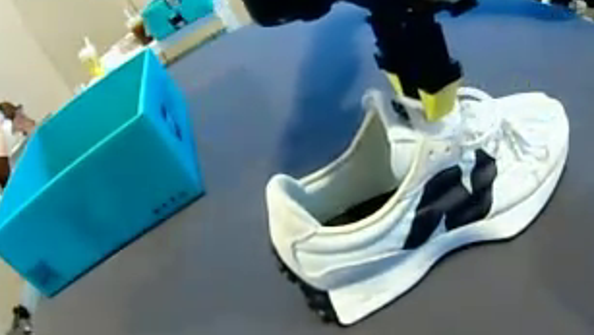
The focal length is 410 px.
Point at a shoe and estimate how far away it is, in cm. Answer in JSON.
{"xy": [416, 190], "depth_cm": 27.6}
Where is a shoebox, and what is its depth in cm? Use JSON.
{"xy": [107, 169], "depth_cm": 43.1}
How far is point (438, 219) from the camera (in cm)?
29.3
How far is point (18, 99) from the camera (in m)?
1.909
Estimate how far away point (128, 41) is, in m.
1.622
